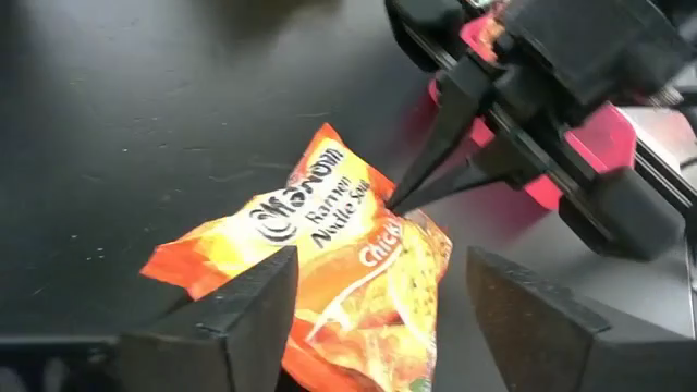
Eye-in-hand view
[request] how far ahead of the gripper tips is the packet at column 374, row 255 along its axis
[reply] Roughly 2.3 inches
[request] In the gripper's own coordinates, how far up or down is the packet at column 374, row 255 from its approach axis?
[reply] Down: 1.2 inches
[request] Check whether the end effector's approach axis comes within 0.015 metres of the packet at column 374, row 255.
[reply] No
